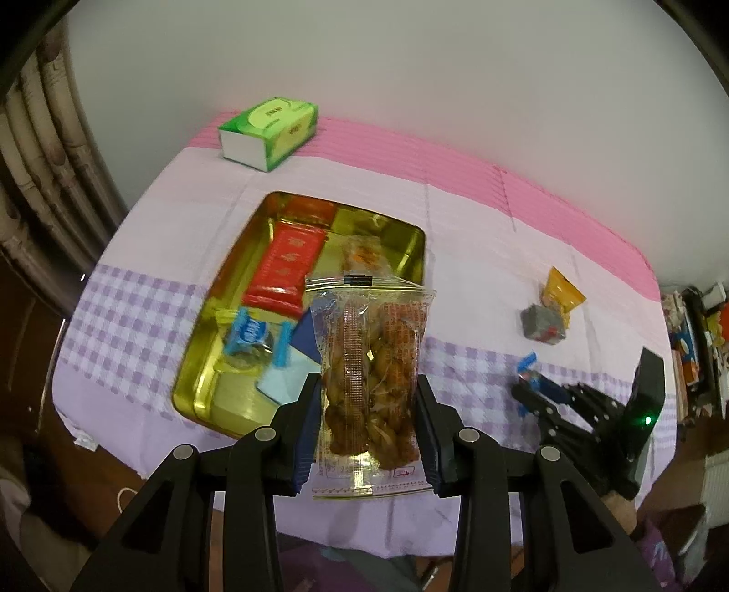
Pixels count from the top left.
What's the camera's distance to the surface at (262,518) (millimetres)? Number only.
46

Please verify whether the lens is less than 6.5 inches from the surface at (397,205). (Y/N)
N

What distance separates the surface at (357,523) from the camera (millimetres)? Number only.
193

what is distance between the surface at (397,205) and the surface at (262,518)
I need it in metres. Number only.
0.374

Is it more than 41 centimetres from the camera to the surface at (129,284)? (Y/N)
N

